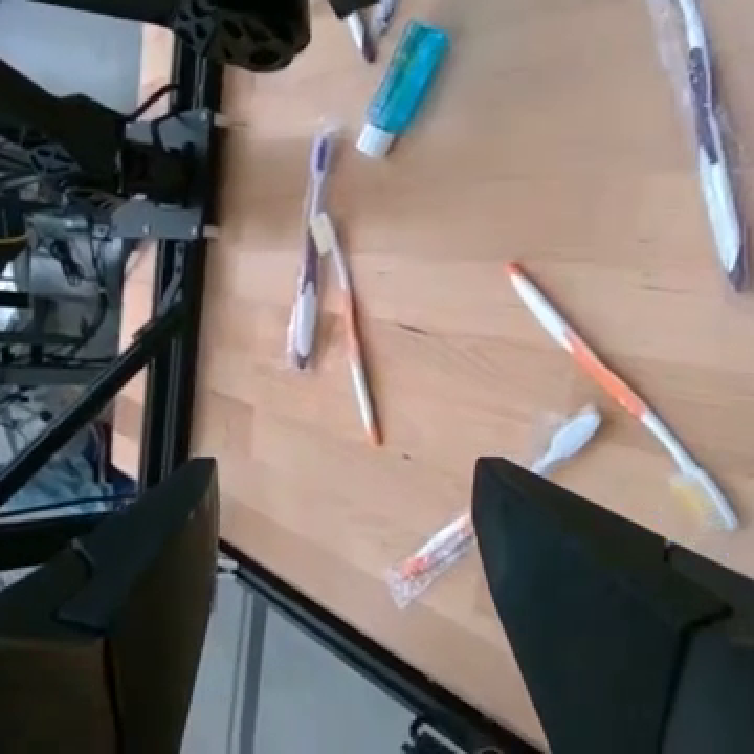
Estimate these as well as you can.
Input: Operator question: is the white-and-orange toothbrush located at (696, 489) to the gripper's left in this view?
A. Yes
B. No
Output: B
Input: What's the remaining forward stroke to the white-and-orange toothbrush located at (696, 489)?
A. 11 cm
B. 6 cm
C. 19 cm
Output: C
Input: What's the end-effector-frame vertical offset between the gripper's line and the white-and-orange toothbrush located at (696, 489)?
A. down by 11 cm
B. up by 11 cm
Output: A
